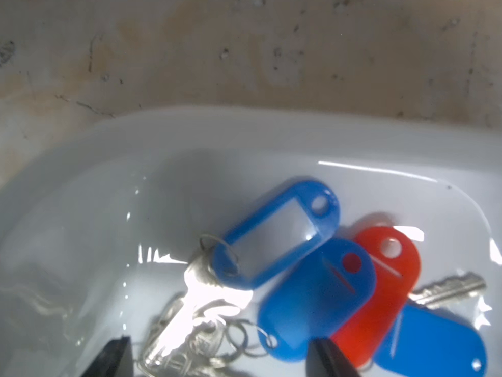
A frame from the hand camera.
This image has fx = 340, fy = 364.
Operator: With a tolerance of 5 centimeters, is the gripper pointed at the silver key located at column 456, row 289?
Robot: No.
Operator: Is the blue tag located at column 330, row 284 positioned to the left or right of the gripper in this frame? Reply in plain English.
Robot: Relative to the gripper, the blue tag located at column 330, row 284 is on the right.
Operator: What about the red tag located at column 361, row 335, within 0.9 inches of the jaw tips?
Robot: No.
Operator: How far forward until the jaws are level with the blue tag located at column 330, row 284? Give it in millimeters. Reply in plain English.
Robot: Counting only the direction the gripper points, the blue tag located at column 330, row 284 is ahead of the jaw tips by 19 millimeters.
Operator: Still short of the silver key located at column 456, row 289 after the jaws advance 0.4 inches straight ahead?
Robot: Yes.
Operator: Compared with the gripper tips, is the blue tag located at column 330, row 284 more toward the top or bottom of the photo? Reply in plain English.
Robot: The blue tag located at column 330, row 284 is nearer the top of the photo than the gripper tips.
